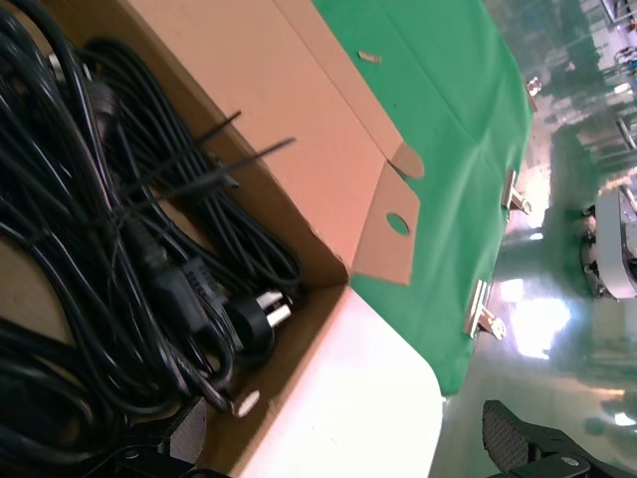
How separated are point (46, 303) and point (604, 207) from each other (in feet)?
12.244

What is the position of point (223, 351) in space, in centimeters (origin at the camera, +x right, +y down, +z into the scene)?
(-5.1, 5.7, 20.3)

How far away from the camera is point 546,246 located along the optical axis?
279.2cm

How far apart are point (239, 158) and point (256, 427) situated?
0.152 meters

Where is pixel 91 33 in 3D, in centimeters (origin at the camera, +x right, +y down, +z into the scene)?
(-12.7, -11.5, 21.3)

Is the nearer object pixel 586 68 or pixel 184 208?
pixel 184 208

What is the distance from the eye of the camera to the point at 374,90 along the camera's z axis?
41.2 centimetres

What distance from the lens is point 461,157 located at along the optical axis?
1.649ft

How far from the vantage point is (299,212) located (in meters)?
0.246

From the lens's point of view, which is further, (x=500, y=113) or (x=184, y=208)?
(x=500, y=113)

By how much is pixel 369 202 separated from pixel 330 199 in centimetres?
5.6

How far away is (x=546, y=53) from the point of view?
150.29 inches

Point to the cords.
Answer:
[100, 248]

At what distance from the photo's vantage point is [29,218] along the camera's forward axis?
17.7cm

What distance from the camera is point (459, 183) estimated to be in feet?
1.605

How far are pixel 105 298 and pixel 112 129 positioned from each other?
0.268ft

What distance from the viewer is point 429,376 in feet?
1.239

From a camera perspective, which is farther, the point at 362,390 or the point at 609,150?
the point at 609,150
